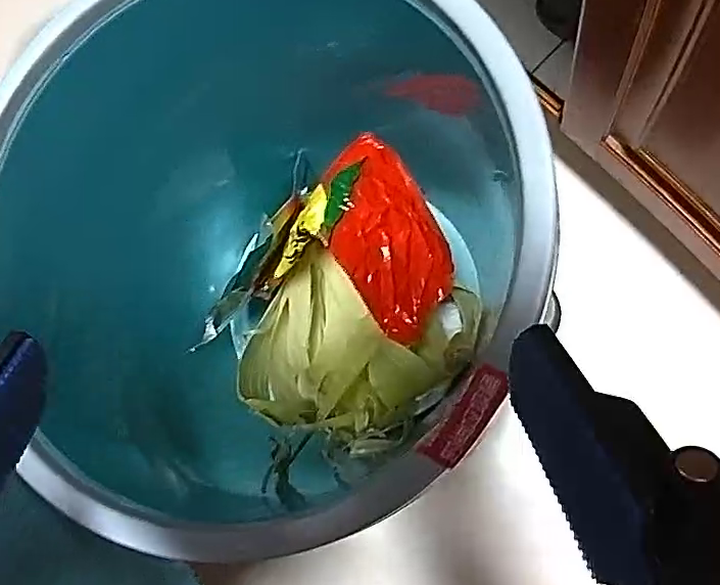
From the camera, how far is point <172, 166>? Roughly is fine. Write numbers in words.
thirty-four centimetres
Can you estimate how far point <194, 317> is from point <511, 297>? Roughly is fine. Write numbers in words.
twenty-seven centimetres
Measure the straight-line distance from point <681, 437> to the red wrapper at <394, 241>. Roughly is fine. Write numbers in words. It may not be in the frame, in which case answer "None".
forty-two centimetres
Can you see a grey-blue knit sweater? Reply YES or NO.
NO
